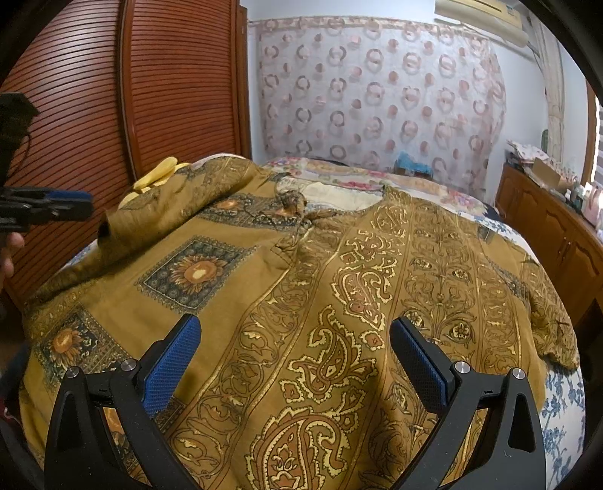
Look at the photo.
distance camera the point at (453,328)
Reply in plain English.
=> That's 14.6 cm.
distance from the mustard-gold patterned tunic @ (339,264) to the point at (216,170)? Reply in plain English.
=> ~26.2 cm
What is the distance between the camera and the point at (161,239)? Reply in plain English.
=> The camera is 26.2 cm from the point at (161,239).
